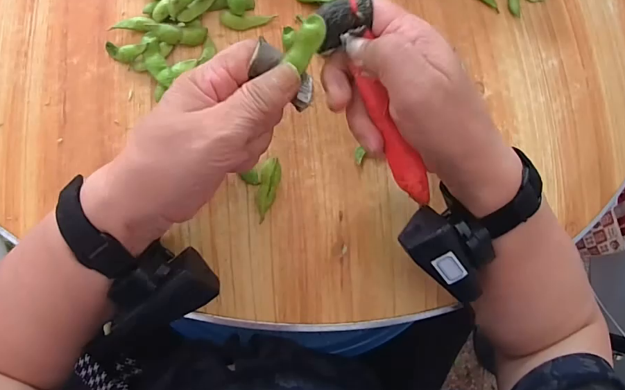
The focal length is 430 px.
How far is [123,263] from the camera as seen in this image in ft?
0.74

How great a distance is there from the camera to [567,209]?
1.172ft

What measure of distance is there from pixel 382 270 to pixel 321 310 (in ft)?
0.18

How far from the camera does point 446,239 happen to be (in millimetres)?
243

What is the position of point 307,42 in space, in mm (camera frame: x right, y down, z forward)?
(-1, -81, 218)

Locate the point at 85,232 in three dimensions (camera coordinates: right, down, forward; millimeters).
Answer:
(-127, 24, 217)

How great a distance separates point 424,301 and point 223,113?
217 millimetres

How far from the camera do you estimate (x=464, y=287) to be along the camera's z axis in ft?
0.86

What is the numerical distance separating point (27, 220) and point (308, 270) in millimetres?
212

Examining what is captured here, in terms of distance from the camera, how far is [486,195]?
0.771 feet

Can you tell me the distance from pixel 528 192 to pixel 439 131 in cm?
8.4

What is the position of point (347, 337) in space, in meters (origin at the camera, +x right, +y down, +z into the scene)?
(0.043, 0.156, 0.450)

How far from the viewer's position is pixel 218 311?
0.29 metres

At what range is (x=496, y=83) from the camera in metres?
0.35

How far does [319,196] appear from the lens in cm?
30.8

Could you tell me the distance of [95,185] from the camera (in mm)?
208

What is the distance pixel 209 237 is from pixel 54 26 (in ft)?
0.69

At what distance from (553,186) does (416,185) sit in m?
0.19
